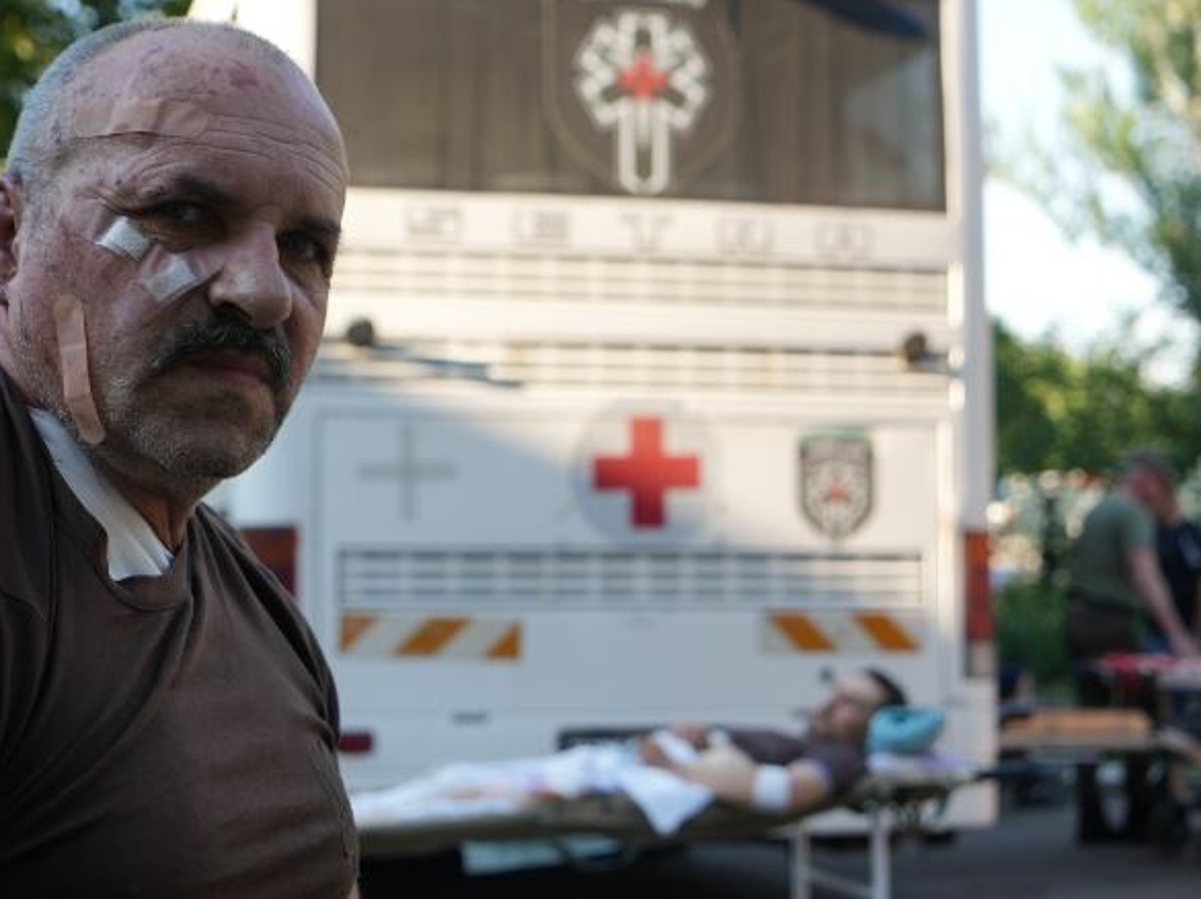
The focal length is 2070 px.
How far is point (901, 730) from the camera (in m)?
6.312
